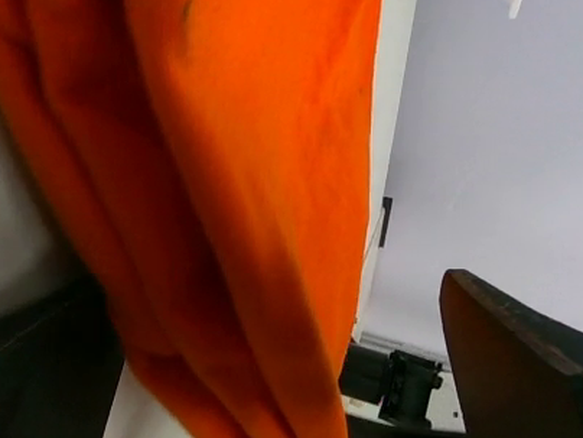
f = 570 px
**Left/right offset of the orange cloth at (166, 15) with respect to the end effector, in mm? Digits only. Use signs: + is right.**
-14

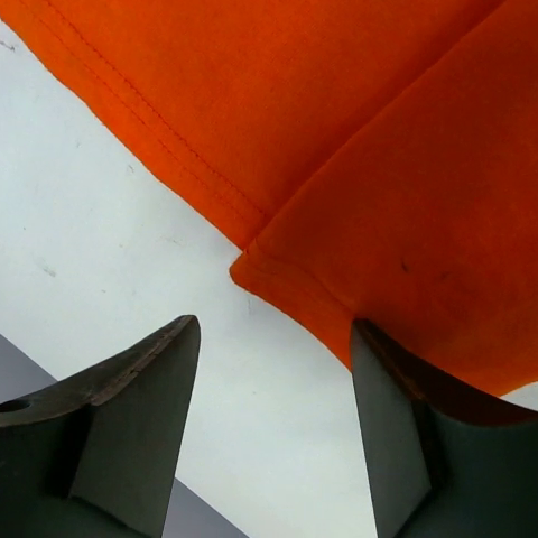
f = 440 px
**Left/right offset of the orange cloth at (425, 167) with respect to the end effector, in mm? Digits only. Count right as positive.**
+41

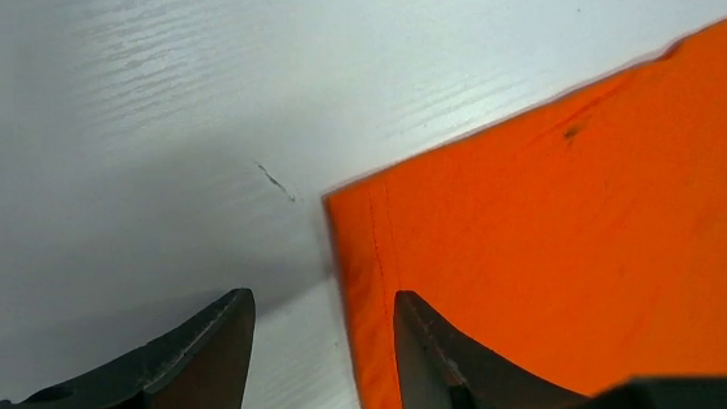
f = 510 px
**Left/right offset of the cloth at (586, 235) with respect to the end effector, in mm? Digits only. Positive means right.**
+113

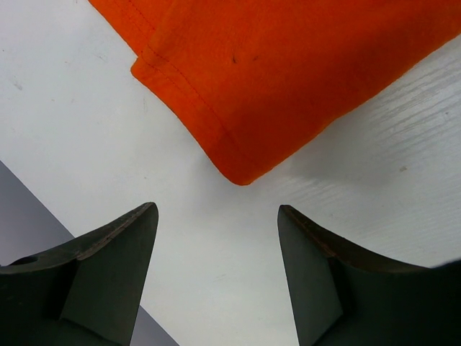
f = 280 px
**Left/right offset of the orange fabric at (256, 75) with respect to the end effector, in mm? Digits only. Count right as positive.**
+19

